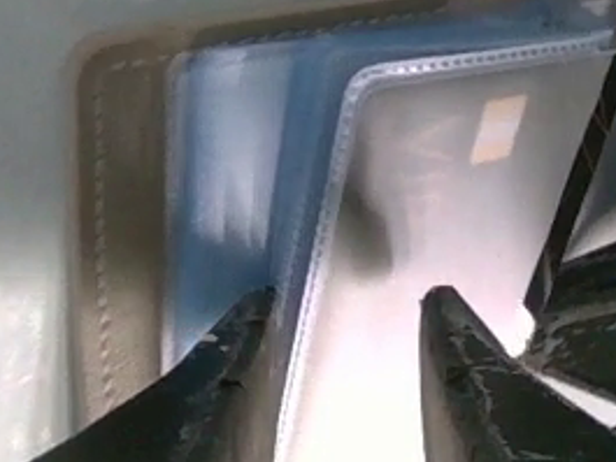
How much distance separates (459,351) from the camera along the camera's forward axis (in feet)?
0.376

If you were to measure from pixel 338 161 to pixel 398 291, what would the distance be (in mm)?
34

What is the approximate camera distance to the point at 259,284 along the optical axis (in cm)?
15.1

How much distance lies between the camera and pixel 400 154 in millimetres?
146

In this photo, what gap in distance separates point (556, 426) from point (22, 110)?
0.071 meters

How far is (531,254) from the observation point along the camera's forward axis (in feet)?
0.577

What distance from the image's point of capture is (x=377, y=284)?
16.1 cm

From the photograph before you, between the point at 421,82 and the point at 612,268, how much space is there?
6.5 cm

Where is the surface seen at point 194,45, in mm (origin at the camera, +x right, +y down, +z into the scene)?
(-14, -24, 128)

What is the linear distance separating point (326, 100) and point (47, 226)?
0.132ft

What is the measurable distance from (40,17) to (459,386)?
62 mm

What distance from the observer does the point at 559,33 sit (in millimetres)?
154

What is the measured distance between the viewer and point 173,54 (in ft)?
0.416

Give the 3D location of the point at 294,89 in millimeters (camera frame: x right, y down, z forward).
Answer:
(-2, -20, 137)

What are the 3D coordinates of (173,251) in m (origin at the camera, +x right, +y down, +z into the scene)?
(-0.019, 0.003, 0.141)

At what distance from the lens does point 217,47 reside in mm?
131

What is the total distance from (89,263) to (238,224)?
0.022 m

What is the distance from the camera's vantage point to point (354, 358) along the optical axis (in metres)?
0.170
